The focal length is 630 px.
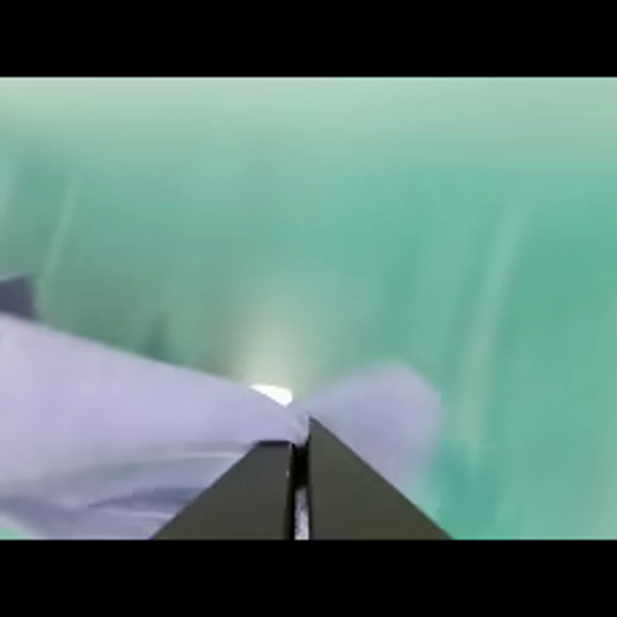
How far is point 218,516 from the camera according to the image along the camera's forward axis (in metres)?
0.110

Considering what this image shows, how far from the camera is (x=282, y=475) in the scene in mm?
129

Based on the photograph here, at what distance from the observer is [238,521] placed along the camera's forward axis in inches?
4.23

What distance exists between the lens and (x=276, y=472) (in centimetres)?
13.1

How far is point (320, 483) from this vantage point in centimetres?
12.6

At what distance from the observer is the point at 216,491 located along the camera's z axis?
0.120 metres

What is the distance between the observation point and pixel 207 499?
116 mm

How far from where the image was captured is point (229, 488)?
0.122 metres
